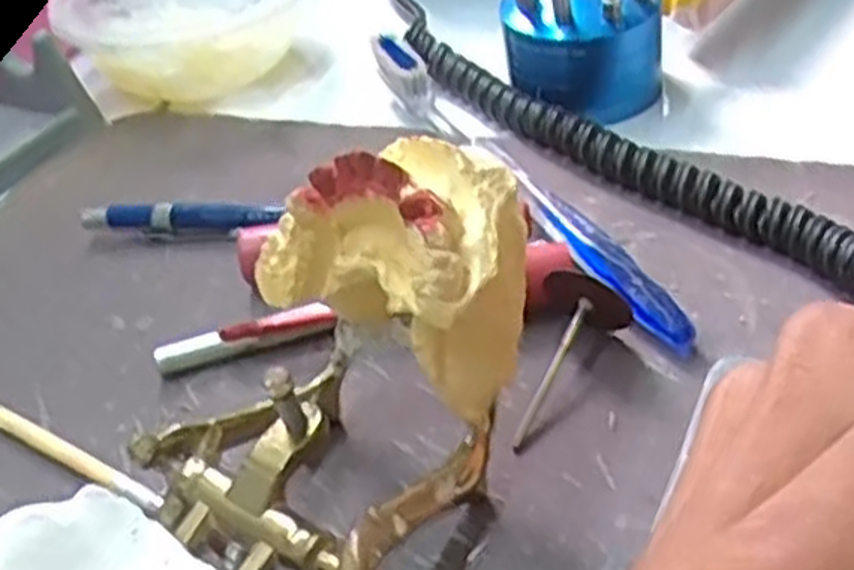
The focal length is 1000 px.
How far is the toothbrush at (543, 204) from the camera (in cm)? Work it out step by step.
Edges: (381, 36), (694, 346)
Real span across the view ≈ 14.2 cm
Span in the image = √((694 - 381)² + (346 - 36)²) = 441 px
Depth = focal length × real span / span in the image = 1000 × 14.2 / 441 = 32.2 cm
